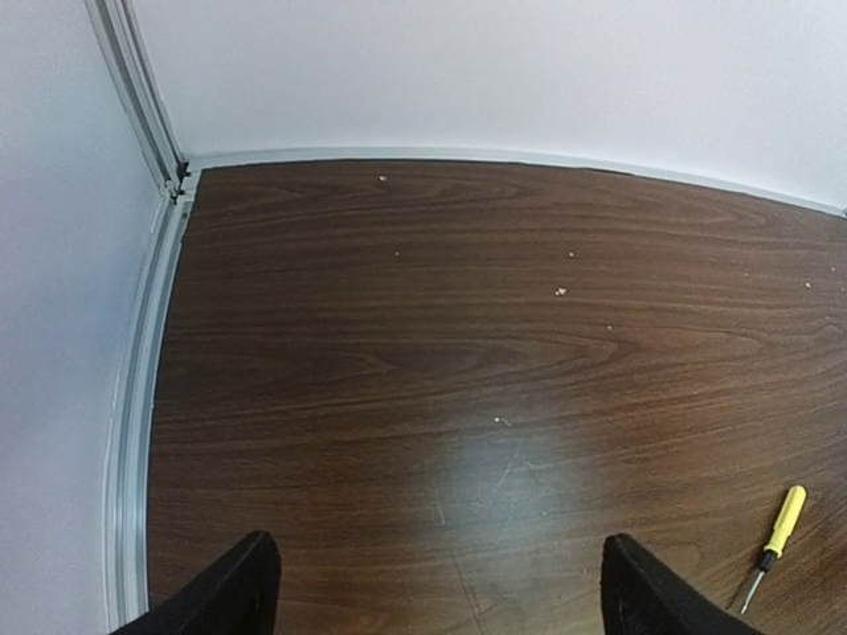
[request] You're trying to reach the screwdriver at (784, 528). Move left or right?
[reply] Relative to my fingers, the screwdriver at (784, 528) is on my right.
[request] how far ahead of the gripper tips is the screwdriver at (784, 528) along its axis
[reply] To be level with the screwdriver at (784, 528), the gripper must still advance 13.9 cm.
